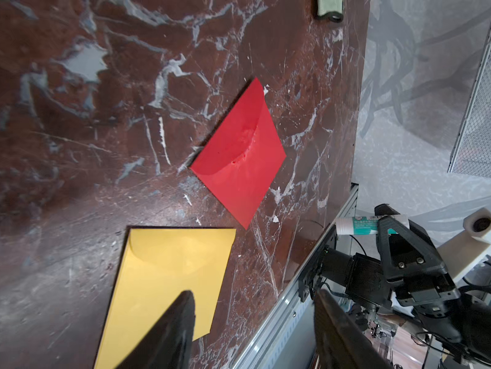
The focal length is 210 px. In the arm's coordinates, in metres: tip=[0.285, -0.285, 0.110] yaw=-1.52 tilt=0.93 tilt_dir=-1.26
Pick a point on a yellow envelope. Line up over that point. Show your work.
Yellow envelope: pixel (172, 262)
Going straight down, the gripper lands at: (153, 236)
Gap right in the picture ≈ 0.013 m
Gap up in the picture ≈ -0.028 m
Picture right, in the arm's axes = (cos(yaw), sin(yaw)) = (cos(-1.52), sin(-1.52)) = (0.051, -0.999)
Picture up, in the arm's axes = (-sin(yaw), cos(yaw)) = (0.999, 0.051)
Move = gap right × picture right + gap up × picture up = 0.013 × (0.051, -0.999) + (-0.028) × (0.999, 0.051) = (-0.027, -0.014) m
New position = tip + move = (0.285, -0.285) + (-0.027, -0.014) = (0.258, -0.299) m
Distance to move = √((-0.027)² + (-0.014)²) = 0.030 m
Lined up to begin with (within 0.02 m)? 0.030 ≥ 0.02, so no
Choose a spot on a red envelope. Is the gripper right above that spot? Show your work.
Red envelope: pixel (238, 163)
Going straight down, the gripper lands at: (153, 236)
Gap right in the picture ≈ 0.088 m
Gap up in the picture ≈ 0.039 m
Picture right, in the arm's axes = (cos(yaw), sin(yaw)) = (cos(-1.52), sin(-1.52)) = (0.051, -0.999)
Picture up, in the arm's axes = (-sin(yaw), cos(yaw)) = (0.999, 0.051)
Move = gap right × picture right + gap up × picture up = 0.088 × (0.051, -0.999) + 0.039 × (0.999, 0.051) = (0.043, -0.086) m
New position = tip + move = (0.285, -0.285) + (0.043, -0.086) = (0.328, -0.371) m
Distance to move = √(0.043² + (-0.086)²) = 0.096 m
Lined up (within 0.02 m)? 0.096 ≥ 0.02, so no
